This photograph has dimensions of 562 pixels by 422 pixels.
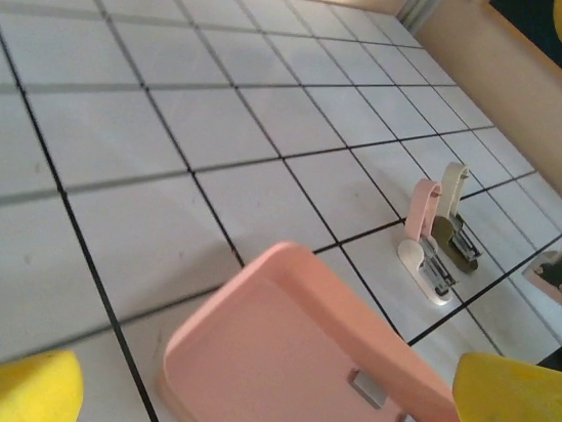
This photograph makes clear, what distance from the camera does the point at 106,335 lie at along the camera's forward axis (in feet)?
0.741

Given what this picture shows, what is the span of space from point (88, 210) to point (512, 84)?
75.2 cm

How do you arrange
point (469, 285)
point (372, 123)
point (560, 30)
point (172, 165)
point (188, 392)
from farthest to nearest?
point (560, 30), point (372, 123), point (469, 285), point (172, 165), point (188, 392)

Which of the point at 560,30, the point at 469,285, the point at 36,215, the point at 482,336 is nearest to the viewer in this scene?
the point at 36,215

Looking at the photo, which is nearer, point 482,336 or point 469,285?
point 482,336

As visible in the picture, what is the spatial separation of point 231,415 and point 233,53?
0.381 meters

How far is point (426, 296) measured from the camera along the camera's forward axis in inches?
14.68

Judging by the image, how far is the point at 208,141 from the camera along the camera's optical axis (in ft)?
1.181

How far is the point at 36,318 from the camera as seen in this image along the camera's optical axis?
21.4 centimetres

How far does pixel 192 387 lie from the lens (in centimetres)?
23.0

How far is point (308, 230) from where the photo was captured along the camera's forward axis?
1.156 feet

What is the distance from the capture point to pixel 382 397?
0.280 metres

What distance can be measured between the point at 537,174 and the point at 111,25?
2.154ft

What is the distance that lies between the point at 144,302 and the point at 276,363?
0.309ft

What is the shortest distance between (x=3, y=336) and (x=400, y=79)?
24.12 inches

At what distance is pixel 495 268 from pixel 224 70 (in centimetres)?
36.7

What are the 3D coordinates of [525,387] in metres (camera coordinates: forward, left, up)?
(0.074, -0.044, -0.032)

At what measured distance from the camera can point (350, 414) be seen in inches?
10.45

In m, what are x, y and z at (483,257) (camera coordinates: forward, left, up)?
(0.453, -0.223, -0.052)

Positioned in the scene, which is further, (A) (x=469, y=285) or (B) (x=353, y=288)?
(A) (x=469, y=285)

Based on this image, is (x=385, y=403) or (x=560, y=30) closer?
(x=385, y=403)

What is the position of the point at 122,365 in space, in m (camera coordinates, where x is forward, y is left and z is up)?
(0.220, 0.089, -0.087)

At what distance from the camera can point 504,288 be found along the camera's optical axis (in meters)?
0.437
